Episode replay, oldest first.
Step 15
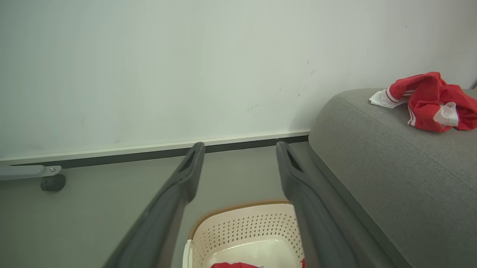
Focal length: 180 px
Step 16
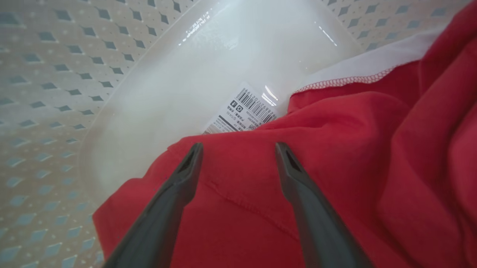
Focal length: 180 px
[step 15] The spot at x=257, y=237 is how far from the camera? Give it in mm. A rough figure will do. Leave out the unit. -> 515
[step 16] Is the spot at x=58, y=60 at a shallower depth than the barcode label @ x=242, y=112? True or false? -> True.
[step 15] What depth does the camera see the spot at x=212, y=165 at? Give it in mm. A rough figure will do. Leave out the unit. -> 728
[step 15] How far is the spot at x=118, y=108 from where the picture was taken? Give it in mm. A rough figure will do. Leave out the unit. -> 565
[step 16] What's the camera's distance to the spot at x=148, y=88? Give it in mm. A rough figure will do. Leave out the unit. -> 159
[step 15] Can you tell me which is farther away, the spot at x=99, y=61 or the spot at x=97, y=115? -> spot at x=97, y=115
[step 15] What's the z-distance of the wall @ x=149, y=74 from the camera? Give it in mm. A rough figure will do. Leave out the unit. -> 533
